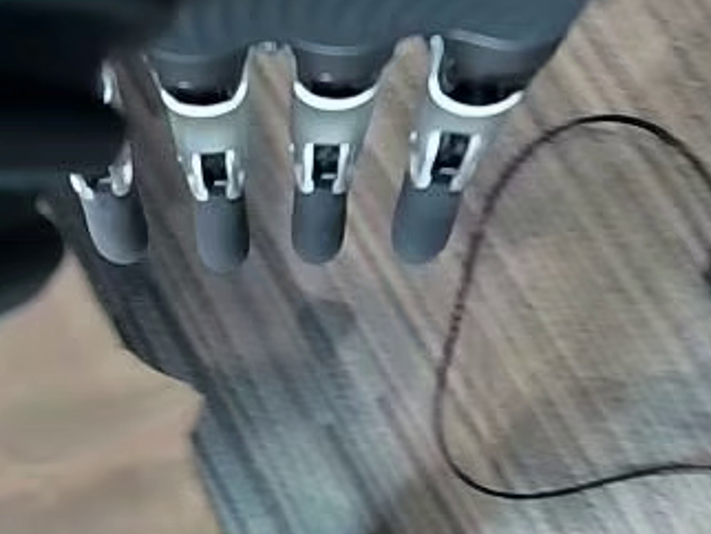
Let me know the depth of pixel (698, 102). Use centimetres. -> 61.9
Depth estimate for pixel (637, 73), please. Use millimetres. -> 633
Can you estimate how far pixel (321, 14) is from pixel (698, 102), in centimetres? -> 59.8
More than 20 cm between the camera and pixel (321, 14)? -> nope
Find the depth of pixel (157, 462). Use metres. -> 0.453
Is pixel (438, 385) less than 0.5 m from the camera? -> nope
